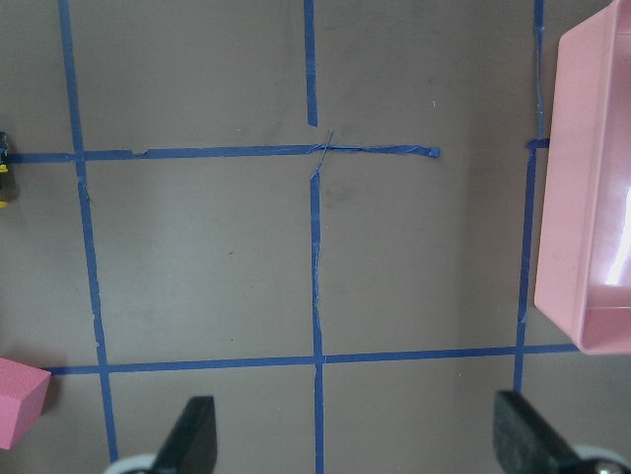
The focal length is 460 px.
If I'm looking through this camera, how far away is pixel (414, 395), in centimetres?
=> about 53.6cm
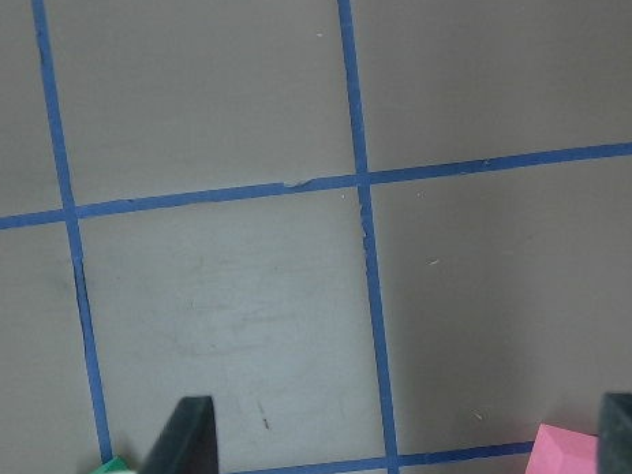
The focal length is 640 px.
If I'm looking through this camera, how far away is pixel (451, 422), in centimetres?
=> about 52.0cm
